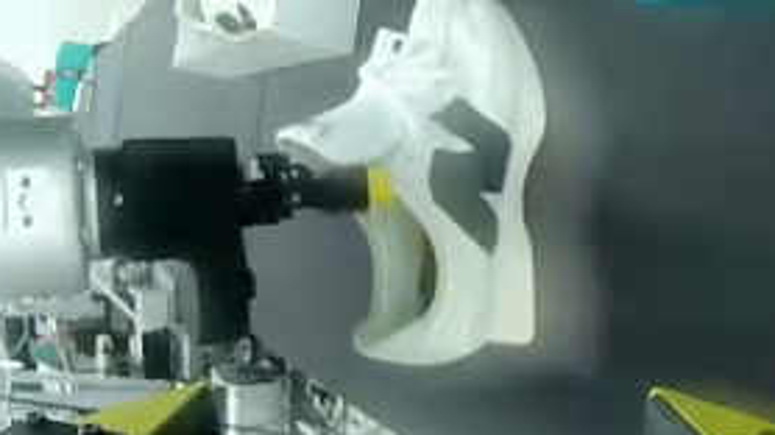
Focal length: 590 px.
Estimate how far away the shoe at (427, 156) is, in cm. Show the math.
Actual size ≈ 24.1 cm
Endpoints: (380, 31), (497, 342)
Size in pixels = √((497 − 380)² + (342 − 31)²) = 332 px
Distance from the camera = focal length × actual size ÷ size in pixels = 590 × 24.1 ÷ 332 = 42.8 cm
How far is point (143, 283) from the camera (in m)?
3.451
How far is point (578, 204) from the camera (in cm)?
39.4
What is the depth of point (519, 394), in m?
0.419
